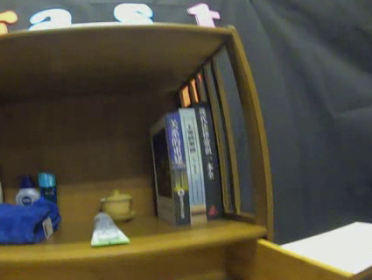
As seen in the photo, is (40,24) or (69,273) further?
(40,24)

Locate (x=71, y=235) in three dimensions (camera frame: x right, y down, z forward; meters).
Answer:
(-0.220, 0.217, 0.503)

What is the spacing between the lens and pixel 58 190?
700mm

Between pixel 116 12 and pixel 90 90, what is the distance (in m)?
0.863

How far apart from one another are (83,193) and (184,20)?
120.0 centimetres

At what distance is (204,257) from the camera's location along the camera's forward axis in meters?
0.527

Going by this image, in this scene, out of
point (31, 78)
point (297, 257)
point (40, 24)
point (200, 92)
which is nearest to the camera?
point (297, 257)

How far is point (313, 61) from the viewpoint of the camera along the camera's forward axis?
1.417m

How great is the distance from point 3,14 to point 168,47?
1225 mm

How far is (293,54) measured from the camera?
150.5 cm

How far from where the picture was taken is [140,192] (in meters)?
0.770

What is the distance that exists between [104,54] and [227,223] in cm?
45.0

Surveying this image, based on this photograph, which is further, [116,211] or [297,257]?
[116,211]

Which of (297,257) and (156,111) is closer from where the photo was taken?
(297,257)

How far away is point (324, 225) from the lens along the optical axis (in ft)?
4.263

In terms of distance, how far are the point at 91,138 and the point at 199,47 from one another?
409 millimetres

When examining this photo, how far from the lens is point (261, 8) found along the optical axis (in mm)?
1690

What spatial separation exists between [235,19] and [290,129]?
0.771 metres

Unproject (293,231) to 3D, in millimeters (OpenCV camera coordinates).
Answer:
(571, 481, 1310)

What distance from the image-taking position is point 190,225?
0.557 m

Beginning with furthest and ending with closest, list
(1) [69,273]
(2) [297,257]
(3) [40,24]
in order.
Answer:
(3) [40,24] → (1) [69,273] → (2) [297,257]

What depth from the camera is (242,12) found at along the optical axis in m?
1.601

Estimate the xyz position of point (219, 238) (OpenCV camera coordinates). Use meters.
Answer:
(0.061, 0.174, 0.434)
